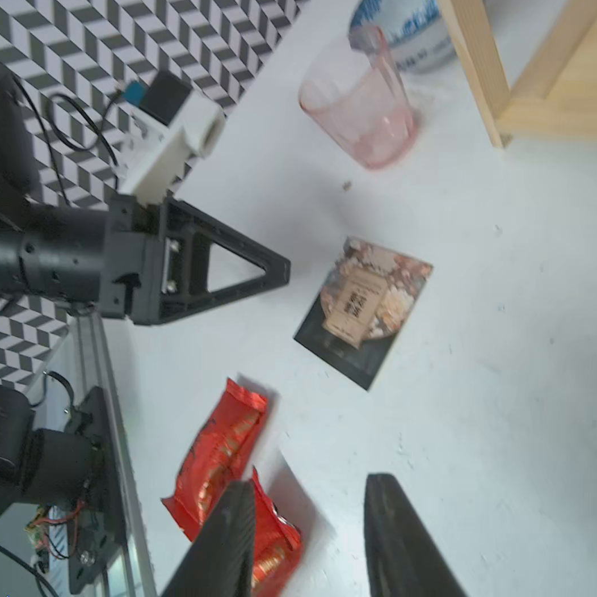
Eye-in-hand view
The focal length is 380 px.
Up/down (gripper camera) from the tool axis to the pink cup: up
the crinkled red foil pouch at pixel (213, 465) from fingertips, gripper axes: left 4.7 cm, then down 14.0 cm, then forward 11.4 cm
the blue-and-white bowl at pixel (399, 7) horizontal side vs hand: right
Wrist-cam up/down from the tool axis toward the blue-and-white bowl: up
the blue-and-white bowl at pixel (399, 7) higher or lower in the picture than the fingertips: higher
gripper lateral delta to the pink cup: right 4.8 cm
